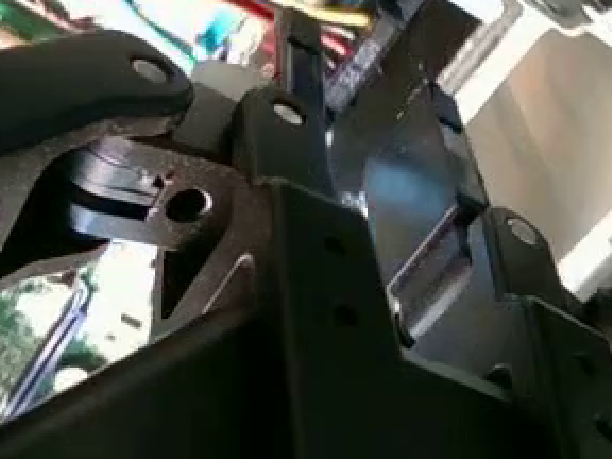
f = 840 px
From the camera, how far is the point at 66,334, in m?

Depth: 0.406 m.

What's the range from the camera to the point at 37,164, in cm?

Looks like 9.2 cm.

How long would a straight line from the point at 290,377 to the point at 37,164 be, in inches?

roughly 1.5 in

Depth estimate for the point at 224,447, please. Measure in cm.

7.3 cm.

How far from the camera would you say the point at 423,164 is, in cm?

The camera is 14.1 cm from the point at 423,164.

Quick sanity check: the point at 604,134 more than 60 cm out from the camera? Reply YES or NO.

NO

